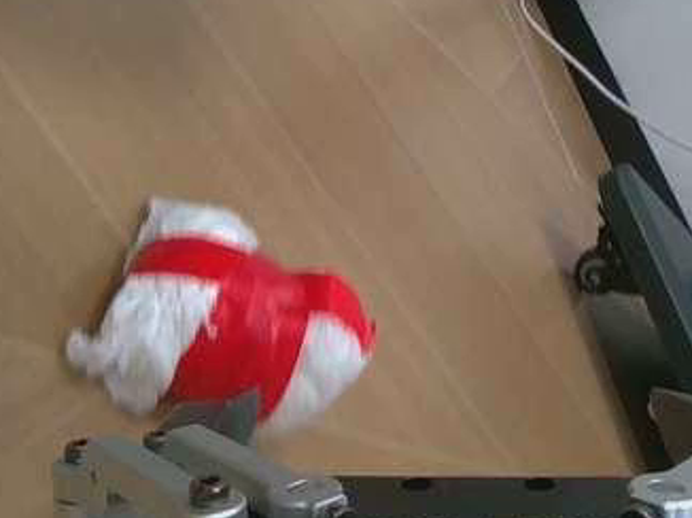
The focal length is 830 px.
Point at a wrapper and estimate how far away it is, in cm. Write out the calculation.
Pixel: (226, 323)
Edge pixels: (121, 277), (333, 403)
Size in pixels = √((333 − 121)² + (403 − 277)²) = 247 px
Real size ≈ 7.8 cm
Distance from the camera = focal length × real size / size in pixels = 830 × 7.8 / 247 = 26.2 cm
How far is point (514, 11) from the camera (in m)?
1.152
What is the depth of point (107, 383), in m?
0.241
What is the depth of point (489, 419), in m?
0.451
